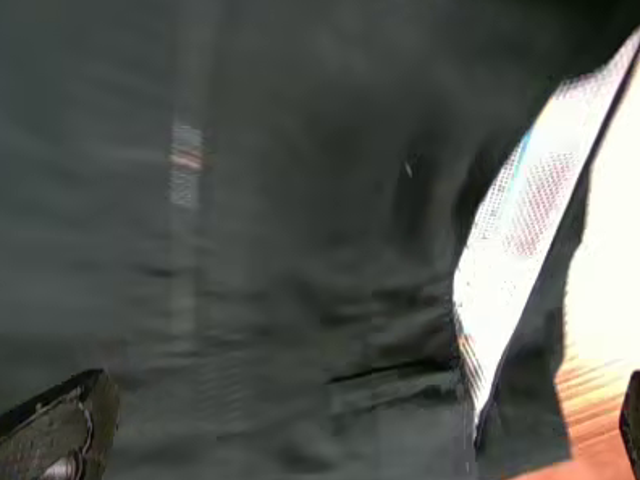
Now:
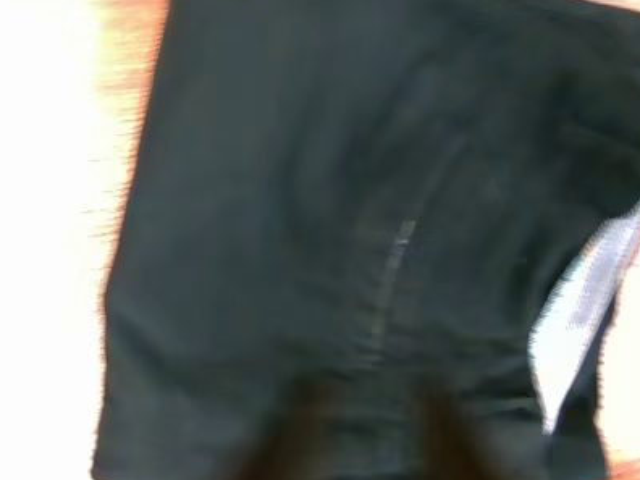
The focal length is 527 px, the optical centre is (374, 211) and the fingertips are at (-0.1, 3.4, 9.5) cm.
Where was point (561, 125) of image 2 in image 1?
out of view
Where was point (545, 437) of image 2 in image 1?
[471, 415]
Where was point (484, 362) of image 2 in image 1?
[372, 326]
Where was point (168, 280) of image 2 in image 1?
out of view
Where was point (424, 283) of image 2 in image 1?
[248, 222]
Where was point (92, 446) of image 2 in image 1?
out of view
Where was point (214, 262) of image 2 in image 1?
out of view
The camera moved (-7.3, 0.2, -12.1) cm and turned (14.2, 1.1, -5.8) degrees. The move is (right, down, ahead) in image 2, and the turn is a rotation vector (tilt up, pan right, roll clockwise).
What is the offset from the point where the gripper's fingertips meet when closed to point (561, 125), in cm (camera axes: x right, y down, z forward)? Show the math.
In image 1: out of view, so can't triangulate
Estimated depth: about 28.0 cm
Right of the camera = (x - centre x) * depth / focal length = (561 - 374) * 28.0 / 527 = 9.9 cm
Down from the camera = (y - centre y) * depth / focal length = (125 - 211) * 28.0 / 527 = -4.6 cm
From the fingertips = (right, down, depth) - fingertips = (9.9, -4.6, 28.0) - (-0.1, 3.4, 9.5) = (10.0, -8.0, 18.5) cm
Between the fingers? no
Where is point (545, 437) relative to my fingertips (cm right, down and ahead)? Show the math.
In image 1: (471, 415)
Lens distortion: small
Corrected for the turn = (471, 415) rotated by (-14.2, -1.1, 5.8) degrees = (443, 594)
Parallax in y = 594 - 437 = 157 px
Pixels from centre = 594 - 211 = 383 px
Depth = (focal length * move down - pixels from centre * move ahead) / parallax = (527 * 0.2 - 383 * (-12.1)) / 157 = (105.4 - (-4634.3)) / 157 = 4739.7 / 157 = 30.2 cm
Right of the camera: about 9.9 cm
Down from the camera: about 13.1 cm
From the fingertips = (right, down, depth) - fingertips = (9.9, 13.1, 30.2) - (-0.1, 3.4, 9.5) = (10.0, 9.7, 20.7) cm
Between the fingers? no
